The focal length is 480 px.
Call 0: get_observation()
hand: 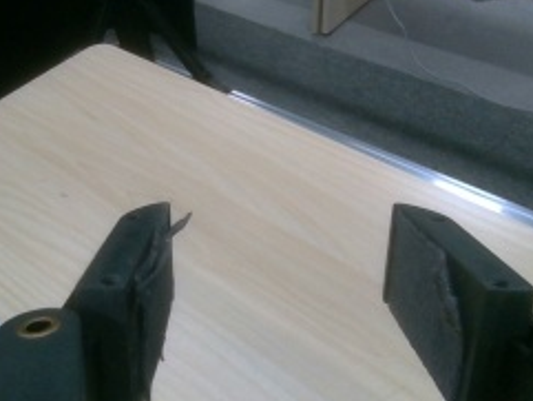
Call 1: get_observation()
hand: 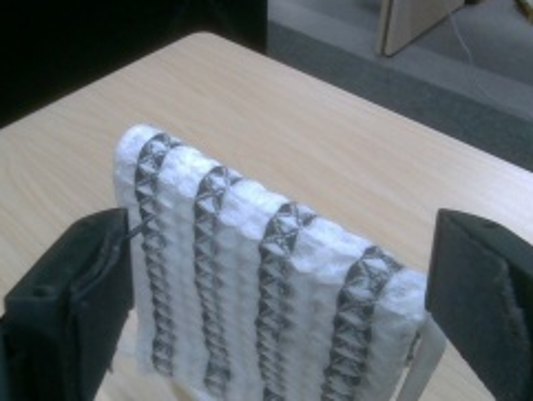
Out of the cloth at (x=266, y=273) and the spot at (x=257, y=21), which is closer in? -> The cloth at (x=266, y=273) is closer.
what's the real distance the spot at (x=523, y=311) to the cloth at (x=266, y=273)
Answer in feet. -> About 0.4 ft, straight-line.
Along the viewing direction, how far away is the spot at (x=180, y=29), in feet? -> 5.1 ft from the camera.
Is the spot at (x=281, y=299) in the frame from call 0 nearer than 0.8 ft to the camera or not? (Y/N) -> N
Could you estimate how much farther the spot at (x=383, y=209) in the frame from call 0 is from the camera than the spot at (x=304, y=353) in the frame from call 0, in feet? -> Approximately 0.3 ft.
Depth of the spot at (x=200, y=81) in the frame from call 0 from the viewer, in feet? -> Roughly 5.0 ft from the viewpoint.
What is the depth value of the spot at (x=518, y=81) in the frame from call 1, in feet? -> 5.5 ft from the camera.
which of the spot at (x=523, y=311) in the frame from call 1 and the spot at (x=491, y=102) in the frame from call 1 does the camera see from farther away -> The spot at (x=491, y=102) in the frame from call 1 is further away.
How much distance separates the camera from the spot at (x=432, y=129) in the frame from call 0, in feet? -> Close to 4.7 ft.
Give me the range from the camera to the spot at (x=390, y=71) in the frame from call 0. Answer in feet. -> The depth is 5.3 ft.
